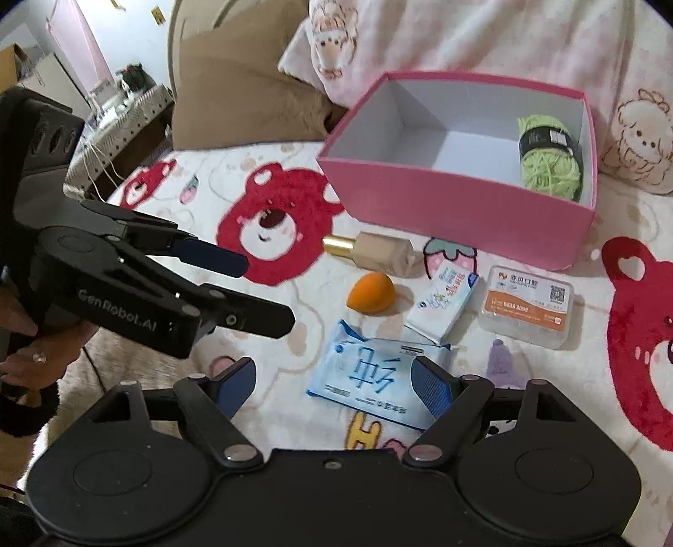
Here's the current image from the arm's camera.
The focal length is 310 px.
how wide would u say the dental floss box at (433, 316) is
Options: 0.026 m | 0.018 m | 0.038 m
0.038 m
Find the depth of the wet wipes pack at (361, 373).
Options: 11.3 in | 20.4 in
11.3 in
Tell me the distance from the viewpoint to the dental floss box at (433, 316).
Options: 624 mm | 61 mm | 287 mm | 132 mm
287 mm
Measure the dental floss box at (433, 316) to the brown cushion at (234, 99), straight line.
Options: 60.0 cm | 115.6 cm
60.0 cm
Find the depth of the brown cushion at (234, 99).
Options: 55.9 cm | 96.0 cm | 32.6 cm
55.9 cm
